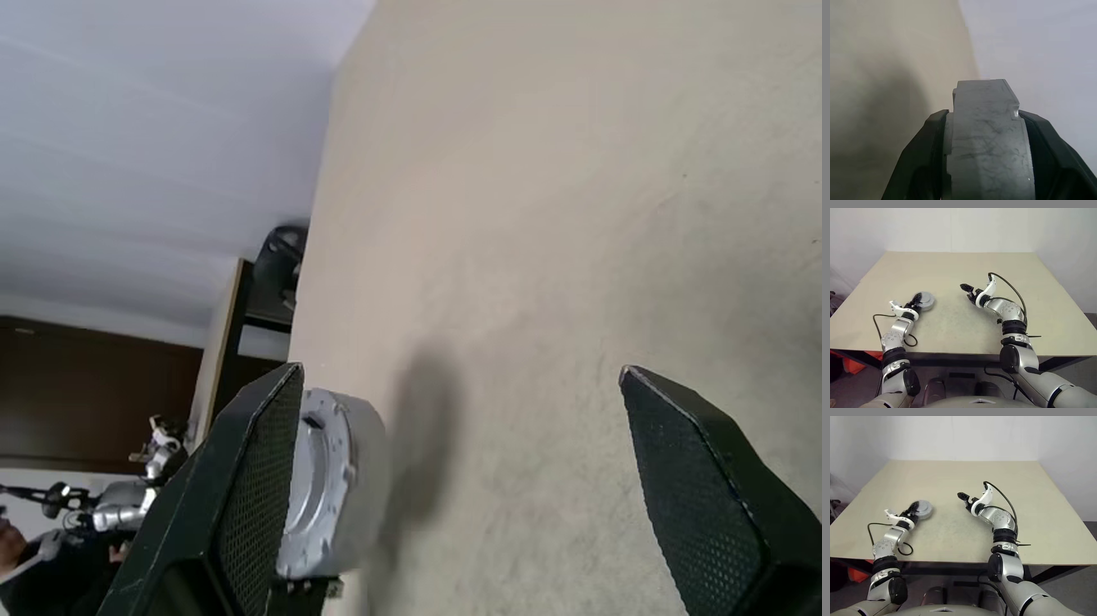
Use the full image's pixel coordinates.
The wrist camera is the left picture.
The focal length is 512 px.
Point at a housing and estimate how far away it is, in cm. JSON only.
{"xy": [327, 481], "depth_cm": 23.8}
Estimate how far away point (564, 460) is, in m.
0.190
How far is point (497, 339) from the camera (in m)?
0.247
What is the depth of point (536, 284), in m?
0.229
